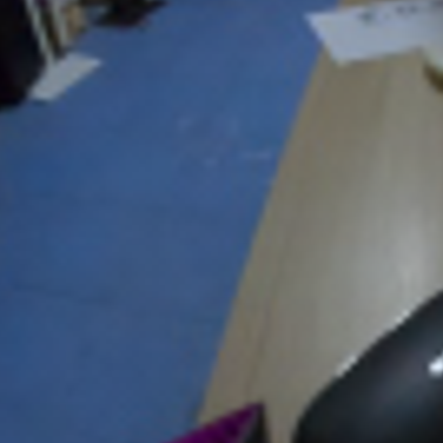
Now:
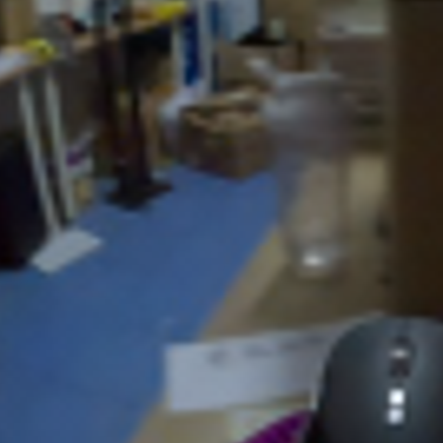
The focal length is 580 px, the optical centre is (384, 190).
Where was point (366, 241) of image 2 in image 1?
out of view
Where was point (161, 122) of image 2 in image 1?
out of view
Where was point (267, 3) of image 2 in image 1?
out of view
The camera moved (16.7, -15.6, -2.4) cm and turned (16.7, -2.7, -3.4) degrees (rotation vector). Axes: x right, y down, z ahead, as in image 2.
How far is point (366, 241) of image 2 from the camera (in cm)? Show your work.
Match in image 1: out of view, so can't triangulate
Depth by eye ~ 70.5 cm
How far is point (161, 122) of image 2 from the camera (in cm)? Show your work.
Match in image 1: out of view, so can't triangulate
Depth by eye ~ 288.3 cm
